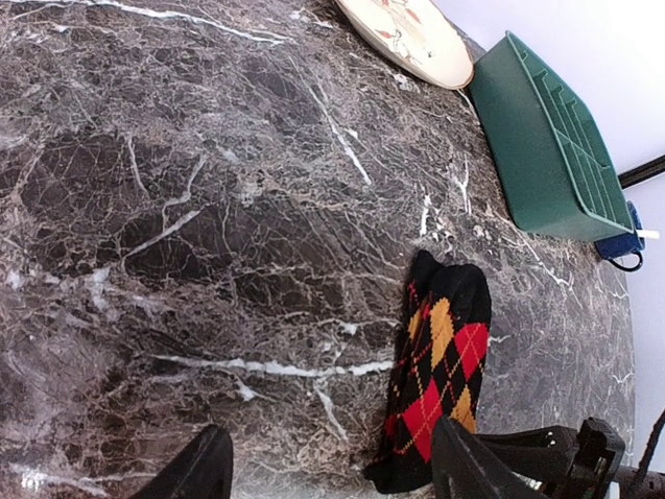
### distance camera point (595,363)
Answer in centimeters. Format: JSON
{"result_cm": 40.1}

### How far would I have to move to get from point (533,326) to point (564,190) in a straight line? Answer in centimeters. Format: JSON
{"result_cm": 13.7}

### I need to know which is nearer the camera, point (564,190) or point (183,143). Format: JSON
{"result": "point (183,143)"}

